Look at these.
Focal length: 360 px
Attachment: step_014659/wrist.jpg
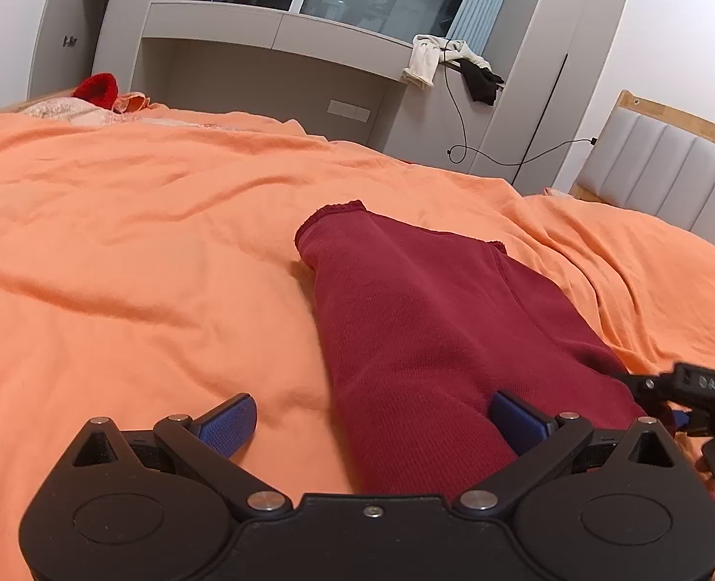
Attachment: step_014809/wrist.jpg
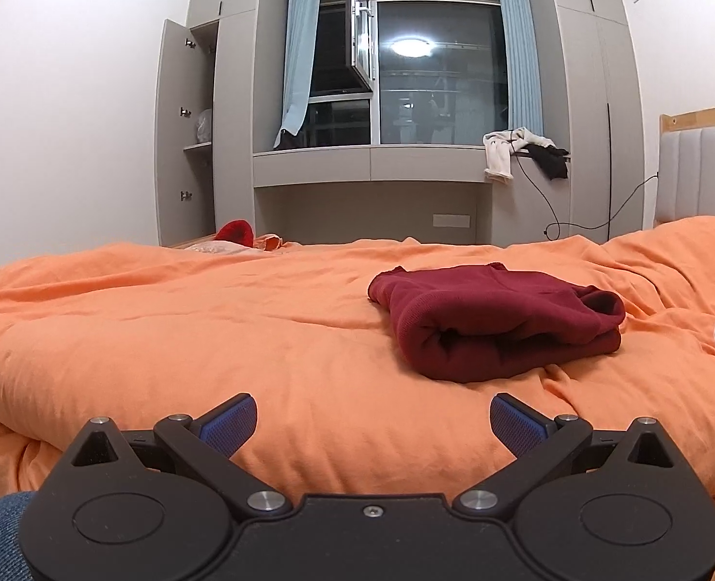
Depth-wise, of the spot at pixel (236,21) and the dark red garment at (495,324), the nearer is the dark red garment at (495,324).
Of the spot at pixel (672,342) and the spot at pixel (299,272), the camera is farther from the spot at pixel (299,272).
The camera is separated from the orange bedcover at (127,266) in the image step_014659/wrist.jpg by 18.7 cm.
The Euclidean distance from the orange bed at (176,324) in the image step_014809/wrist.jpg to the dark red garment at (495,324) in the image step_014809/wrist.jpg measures 27.8 cm.
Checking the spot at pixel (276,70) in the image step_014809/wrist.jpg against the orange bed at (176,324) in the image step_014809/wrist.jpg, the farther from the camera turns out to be the spot at pixel (276,70) in the image step_014809/wrist.jpg.
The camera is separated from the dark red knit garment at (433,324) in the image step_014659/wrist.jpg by 16.4 cm.
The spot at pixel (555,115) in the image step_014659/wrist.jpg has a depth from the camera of 159.1 cm.
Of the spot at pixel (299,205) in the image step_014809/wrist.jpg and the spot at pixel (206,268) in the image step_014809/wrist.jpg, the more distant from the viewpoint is the spot at pixel (299,205) in the image step_014809/wrist.jpg.
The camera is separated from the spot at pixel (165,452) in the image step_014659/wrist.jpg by 8.0 cm.
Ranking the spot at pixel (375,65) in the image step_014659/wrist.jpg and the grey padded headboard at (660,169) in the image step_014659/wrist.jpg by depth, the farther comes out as the spot at pixel (375,65) in the image step_014659/wrist.jpg.
